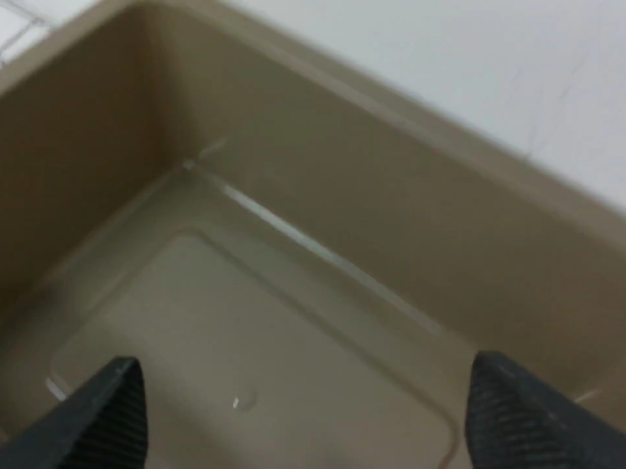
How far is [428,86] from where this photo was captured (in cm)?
36.7

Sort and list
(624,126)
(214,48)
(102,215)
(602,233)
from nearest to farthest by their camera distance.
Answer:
(602,233) < (214,48) < (102,215) < (624,126)

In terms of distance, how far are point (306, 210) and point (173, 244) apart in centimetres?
7.1

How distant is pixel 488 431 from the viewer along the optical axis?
0.109m

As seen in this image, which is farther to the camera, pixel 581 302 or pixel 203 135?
pixel 203 135

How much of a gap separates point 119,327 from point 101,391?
0.624 ft

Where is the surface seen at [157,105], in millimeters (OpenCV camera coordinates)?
(-75, -62, 285)

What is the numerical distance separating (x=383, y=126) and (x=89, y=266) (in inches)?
6.56

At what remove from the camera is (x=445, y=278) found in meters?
0.263

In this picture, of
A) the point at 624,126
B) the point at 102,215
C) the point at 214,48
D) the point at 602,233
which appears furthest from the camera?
the point at 624,126

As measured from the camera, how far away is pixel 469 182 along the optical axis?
21.6 centimetres

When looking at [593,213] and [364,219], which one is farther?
[364,219]

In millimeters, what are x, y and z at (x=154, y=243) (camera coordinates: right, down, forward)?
(-82, 5, 302)

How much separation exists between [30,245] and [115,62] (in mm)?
92

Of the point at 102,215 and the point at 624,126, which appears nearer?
the point at 102,215

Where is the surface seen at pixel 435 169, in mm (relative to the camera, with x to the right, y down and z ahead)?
(45, -24, 221)

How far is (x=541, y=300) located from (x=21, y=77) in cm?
22.0

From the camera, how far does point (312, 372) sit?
0.267 metres

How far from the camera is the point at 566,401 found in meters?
0.097

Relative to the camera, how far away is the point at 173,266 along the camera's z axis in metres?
0.295

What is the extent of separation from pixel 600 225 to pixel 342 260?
0.126 metres

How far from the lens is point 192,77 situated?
0.268 meters

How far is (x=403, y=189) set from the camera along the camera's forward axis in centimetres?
23.8
